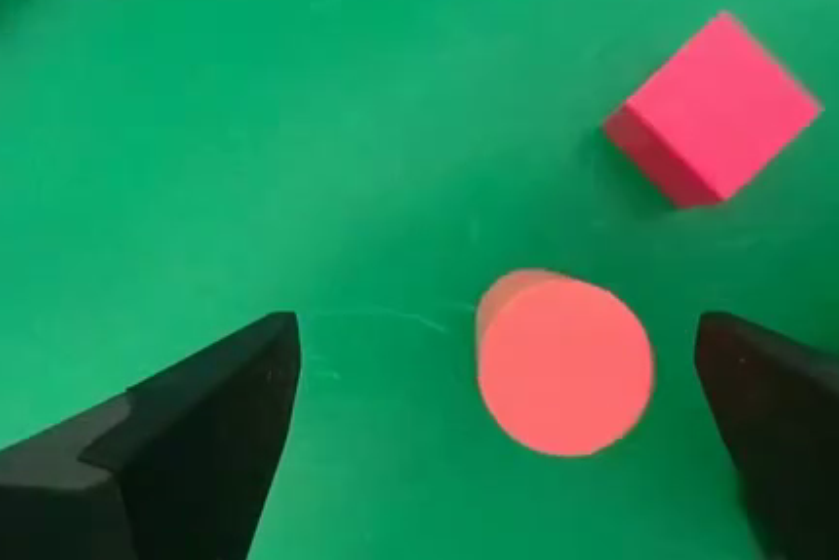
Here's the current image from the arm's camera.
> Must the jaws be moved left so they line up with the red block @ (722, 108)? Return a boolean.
false
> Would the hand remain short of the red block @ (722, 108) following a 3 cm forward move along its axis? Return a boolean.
true
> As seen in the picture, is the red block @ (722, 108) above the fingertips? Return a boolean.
true
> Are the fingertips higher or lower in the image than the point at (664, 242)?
lower
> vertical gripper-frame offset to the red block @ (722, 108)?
up: 3.4 cm
